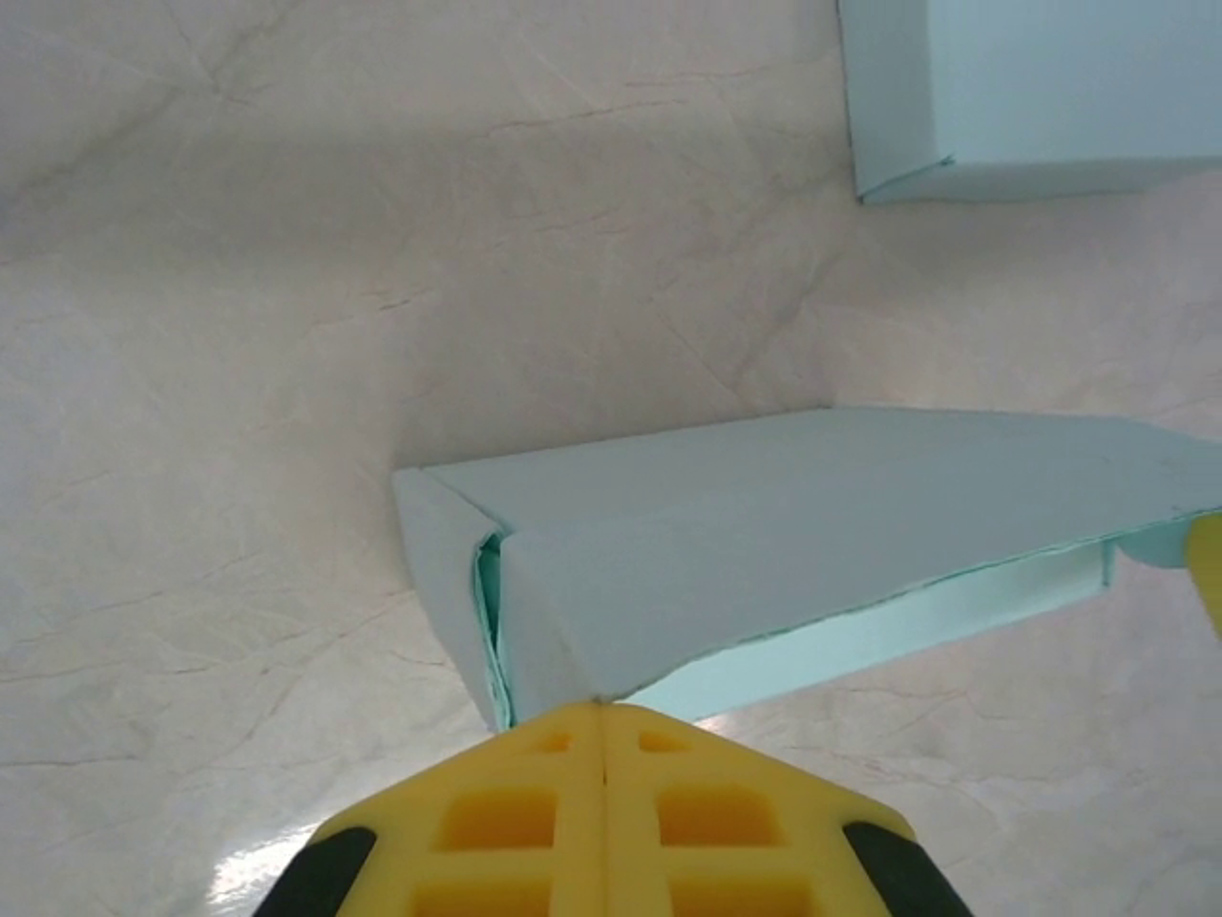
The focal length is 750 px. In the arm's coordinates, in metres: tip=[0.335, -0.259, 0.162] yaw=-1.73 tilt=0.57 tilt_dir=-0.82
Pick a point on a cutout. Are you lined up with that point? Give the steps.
Cutout: at (489, 820)
Spot straight below the gripper: (535, 674)
Gap right in the image ≈ -0.017 m
Gap up in the image ≈ 0.001 m
Image right, in the arm's axes = (cos(yaw), sin(yaw)) = (cos(-1.73), sin(-1.73)) = (-0.159, -0.987)
Image up, in the arm's axes = (-sin(yaw), cos(yaw)) = (0.987, -0.159)
Move = gap right × image right + gap up × image up = -0.017 × (-0.159, -0.987) + 0.001 × (0.987, -0.159) = (0.004, 0.017) m
Target = tip + move = (0.335, -0.259) + (0.004, 0.017) = (0.339, -0.242) m
Distance to move = √(0.004² + 0.017²) = 0.017 m
Lined up (within 0.02 m)? 0.017 < 0.02, so yes
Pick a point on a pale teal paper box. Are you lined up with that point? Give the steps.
Pale teal paper box: at (694, 574)
Spot straight below the gripper: (535, 674)
Gap right in the image ≈ 0.021 m
Gap up in the image ≈ 0.018 m
Image right, in the arm's axes = (cos(yaw), sin(yaw)) = (cos(-1.73), sin(-1.73)) = (-0.159, -0.987)
Image up, in the arm's axes = (-sin(yaw), cos(yaw)) = (0.987, -0.159)
Move = gap right × image right + gap up × image up = 0.021 × (-0.159, -0.987) + 0.018 × (0.987, -0.159) = (0.014, -0.024) m
Target = tip + move = (0.335, -0.259) + (0.014, -0.024) = (0.349, -0.283) m
Distance to move = √(0.014² + (-0.024)²) = 0.028 m
Lined up (within 0.02 m)? 0.028 ≥ 0.02, so no
